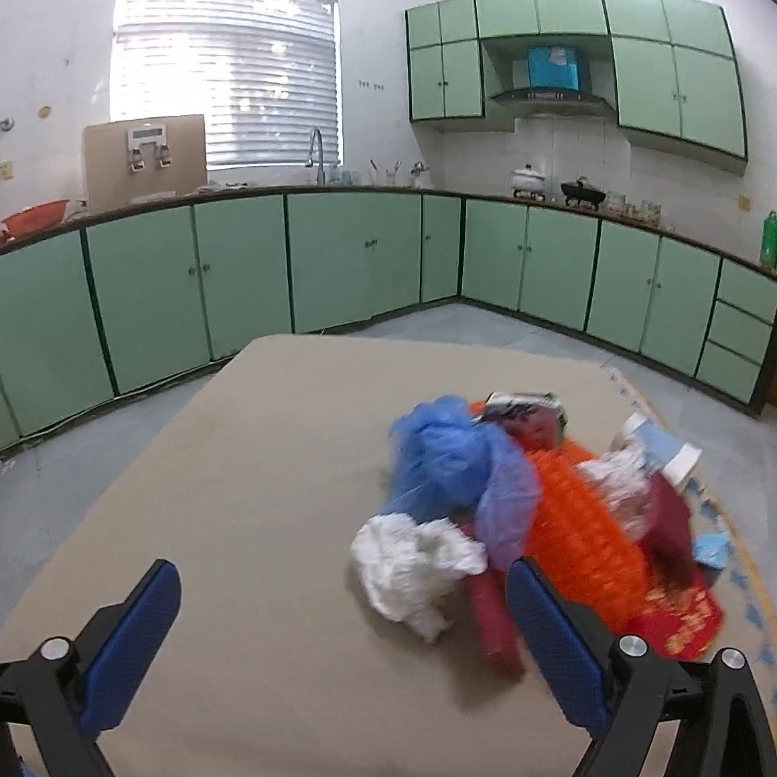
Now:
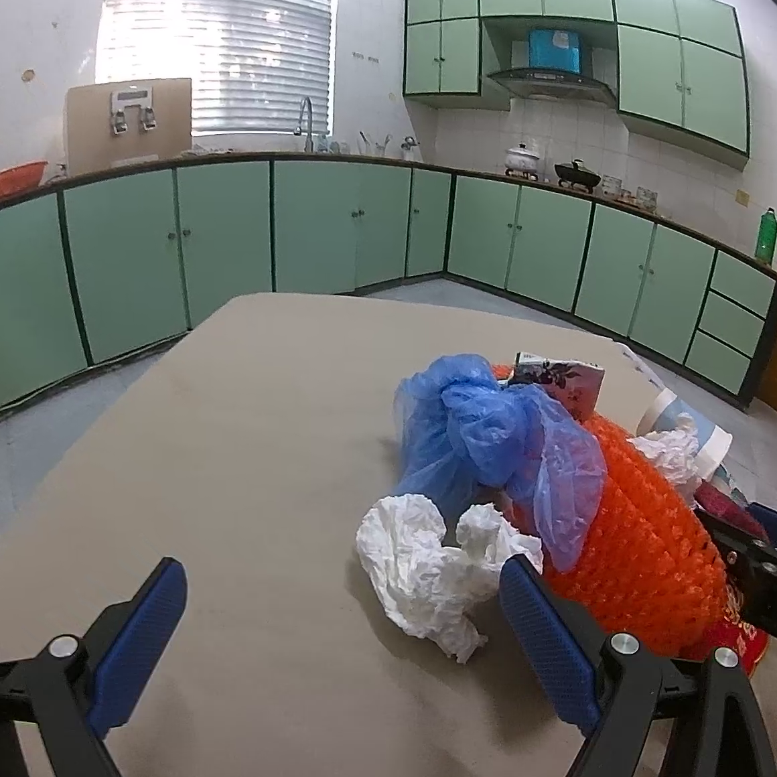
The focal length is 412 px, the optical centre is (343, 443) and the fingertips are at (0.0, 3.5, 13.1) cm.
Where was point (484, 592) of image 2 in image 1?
[443, 585]
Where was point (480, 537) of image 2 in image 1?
[431, 542]
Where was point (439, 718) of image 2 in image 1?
[410, 686]
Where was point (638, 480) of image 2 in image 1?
[572, 499]
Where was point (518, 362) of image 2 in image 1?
[487, 403]
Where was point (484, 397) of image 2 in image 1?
[451, 436]
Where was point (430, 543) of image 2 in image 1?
[408, 550]
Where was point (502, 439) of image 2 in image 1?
[463, 469]
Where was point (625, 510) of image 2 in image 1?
[558, 522]
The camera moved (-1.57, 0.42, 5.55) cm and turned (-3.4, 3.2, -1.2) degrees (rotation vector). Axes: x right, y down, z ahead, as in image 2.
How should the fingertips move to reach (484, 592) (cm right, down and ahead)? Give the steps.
Same point in image 1: (443, 585)
Lens distortion: too large to triangulate
Estimated depth ≈ 13.7 cm
Right of the camera ≈ 5.1 cm
Down from the camera ≈ 5.4 cm
From the fingertips = (right, down, depth) − fingertips = (5.1, 5.4, 13.7) − (0.0, 3.5, 13.1) = (5.1, 1.9, 0.6) cm
Between the fingers? no
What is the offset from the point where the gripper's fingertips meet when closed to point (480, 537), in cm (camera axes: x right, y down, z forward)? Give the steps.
Same point in image 1: (431, 542)
Lens distortion: small
With the camera's turn undone = (431, 542) rotated by (3.4, -3.2, 1.2) degrees = (404, 517)
Parallax in x = 404 − 480 = -76 px
Pixels from centre = 404 − 343 = 61 px
Depth = (focal length × move right − pixels from centre × move ahead) ÷ parallax = (412 × (-1.57) − 61 × 5.55) ÷ (-76) = (-646.84 − 338.55) ÷ (-76) = -985.39 ÷ (-76) = 13.0 cm
Right of the camera ≈ 4.6 cm
Down from the camera ≈ 3.1 cm
From the fingertips = (right, down, depth) − fingertips = (4.6, 3.1, 13.0) − (0.0, 3.5, 13.1) = (4.6, -0.4, -0.1) cm
Between the fingers? maybe
